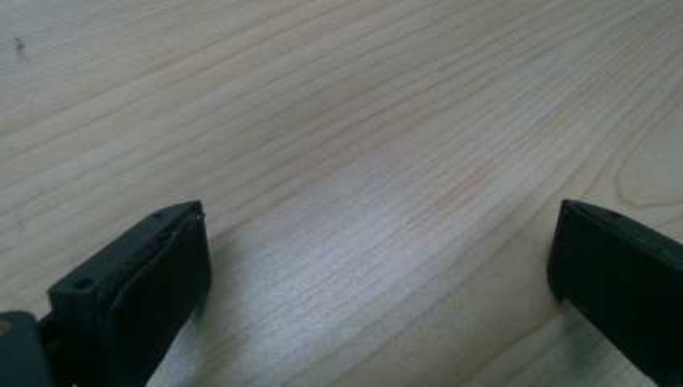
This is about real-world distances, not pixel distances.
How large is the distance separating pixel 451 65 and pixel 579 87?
1.87 inches

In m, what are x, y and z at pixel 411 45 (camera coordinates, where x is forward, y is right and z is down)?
(0.138, 0.028, -0.059)

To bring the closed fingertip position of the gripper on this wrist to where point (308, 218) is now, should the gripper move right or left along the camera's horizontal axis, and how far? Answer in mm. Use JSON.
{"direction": "left", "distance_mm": 20}

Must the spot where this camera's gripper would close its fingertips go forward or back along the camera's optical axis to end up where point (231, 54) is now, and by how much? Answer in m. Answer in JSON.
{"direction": "forward", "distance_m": 0.023}

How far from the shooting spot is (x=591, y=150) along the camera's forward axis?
11.9 cm

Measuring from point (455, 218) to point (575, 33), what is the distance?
100 millimetres

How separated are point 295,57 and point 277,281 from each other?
0.086 m

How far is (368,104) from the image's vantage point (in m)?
0.127

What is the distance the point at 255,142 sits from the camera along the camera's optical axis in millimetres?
119

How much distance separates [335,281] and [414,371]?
31 mm

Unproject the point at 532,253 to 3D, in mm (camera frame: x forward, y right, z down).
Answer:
(104, 57, 18)

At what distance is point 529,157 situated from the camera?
4.64 inches

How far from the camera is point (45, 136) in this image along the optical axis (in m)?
0.120

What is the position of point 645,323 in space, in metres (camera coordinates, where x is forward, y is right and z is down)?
(0.063, 0.055, 0.024)

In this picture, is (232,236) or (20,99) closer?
(232,236)

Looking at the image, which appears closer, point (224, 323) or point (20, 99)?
point (224, 323)

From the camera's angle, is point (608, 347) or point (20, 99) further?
point (20, 99)

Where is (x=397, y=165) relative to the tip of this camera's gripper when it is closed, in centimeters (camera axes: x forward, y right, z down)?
(0.3, 0.9, -1.7)

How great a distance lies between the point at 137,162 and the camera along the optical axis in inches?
4.57

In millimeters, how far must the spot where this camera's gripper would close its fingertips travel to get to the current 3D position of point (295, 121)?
43

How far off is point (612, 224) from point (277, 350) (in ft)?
0.274

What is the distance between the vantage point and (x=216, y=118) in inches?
4.86

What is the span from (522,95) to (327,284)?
0.098m

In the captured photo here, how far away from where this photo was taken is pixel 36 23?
143 mm

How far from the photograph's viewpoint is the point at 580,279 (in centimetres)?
7.8
